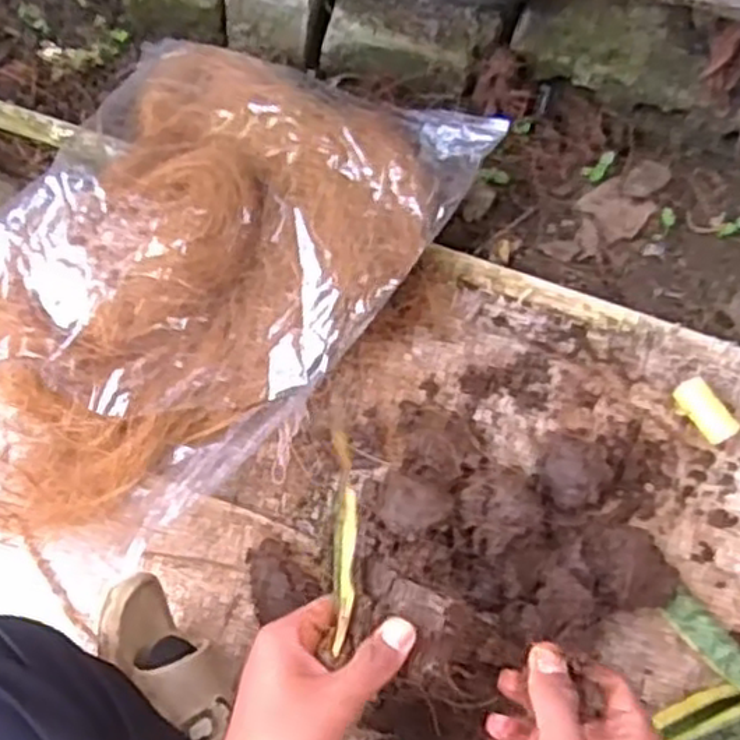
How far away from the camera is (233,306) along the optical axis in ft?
2.24

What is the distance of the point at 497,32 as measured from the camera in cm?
83.5

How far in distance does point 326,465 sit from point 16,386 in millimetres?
253

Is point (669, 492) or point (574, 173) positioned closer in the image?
point (669, 492)

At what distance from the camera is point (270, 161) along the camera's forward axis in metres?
0.67

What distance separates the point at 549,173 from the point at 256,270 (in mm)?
311

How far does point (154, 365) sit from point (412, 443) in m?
0.21

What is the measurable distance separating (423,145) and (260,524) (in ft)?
1.09

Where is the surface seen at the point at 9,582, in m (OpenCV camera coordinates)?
(-0.284, 0.168, 0.657)

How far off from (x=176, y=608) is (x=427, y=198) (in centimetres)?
36.9

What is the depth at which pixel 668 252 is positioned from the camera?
83.3cm

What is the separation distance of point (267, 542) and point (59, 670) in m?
0.25

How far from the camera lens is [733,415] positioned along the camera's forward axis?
0.79 m

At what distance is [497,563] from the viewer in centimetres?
66.7

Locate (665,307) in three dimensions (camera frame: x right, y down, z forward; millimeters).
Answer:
(244, -47, 824)

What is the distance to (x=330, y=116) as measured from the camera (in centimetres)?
72.1

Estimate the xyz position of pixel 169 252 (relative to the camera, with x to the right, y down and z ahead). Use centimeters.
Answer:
(-14.4, -8.0, 62.7)

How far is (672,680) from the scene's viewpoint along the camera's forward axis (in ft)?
2.29

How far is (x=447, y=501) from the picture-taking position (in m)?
0.67
